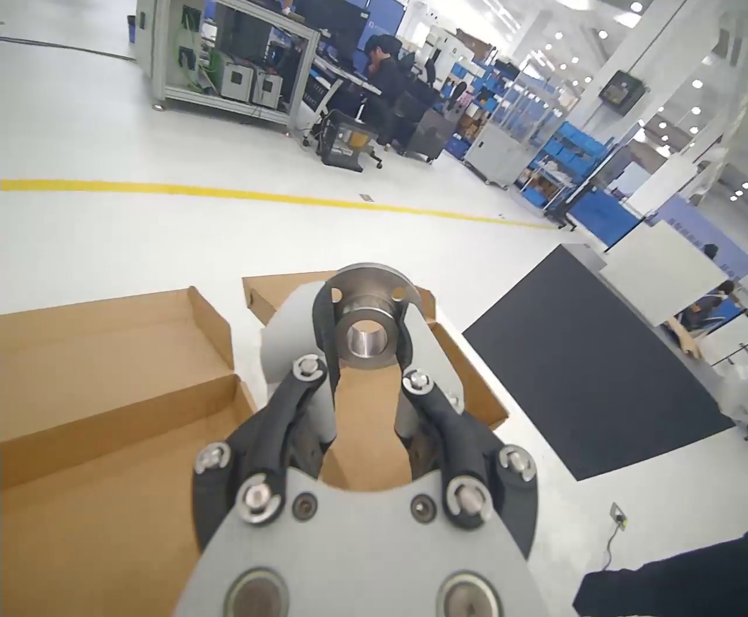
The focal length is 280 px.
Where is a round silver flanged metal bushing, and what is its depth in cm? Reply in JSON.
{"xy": [375, 292], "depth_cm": 13.1}
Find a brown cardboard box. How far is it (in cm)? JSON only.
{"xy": [367, 457], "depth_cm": 39.8}
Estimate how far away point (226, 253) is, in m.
1.519
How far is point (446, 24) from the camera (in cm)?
497.6
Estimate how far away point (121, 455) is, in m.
0.287
